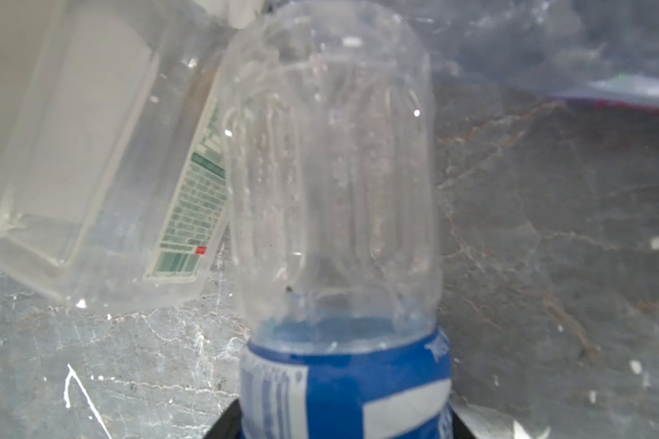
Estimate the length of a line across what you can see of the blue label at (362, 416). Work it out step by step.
Physical size ~ 5.0 cm
Endpoints: (242, 418), (451, 416)
Apparent size = sqrt((451 - 242)**2 + (418 - 416)**2) = 209 px
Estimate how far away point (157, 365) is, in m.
0.155
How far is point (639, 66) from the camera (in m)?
0.093
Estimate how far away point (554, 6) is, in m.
0.099
